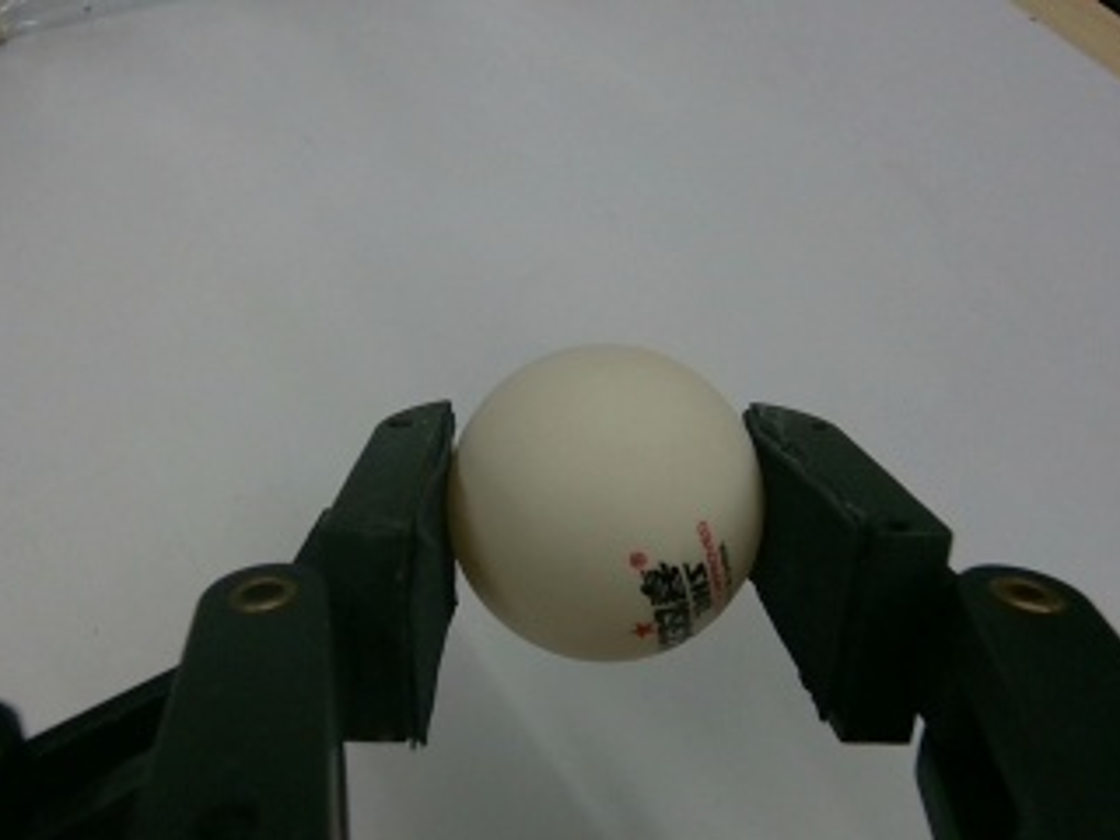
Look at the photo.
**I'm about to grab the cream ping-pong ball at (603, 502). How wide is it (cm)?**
About 3.2cm

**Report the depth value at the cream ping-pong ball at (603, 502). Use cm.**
About 6.8cm

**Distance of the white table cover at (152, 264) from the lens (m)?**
About 0.191m

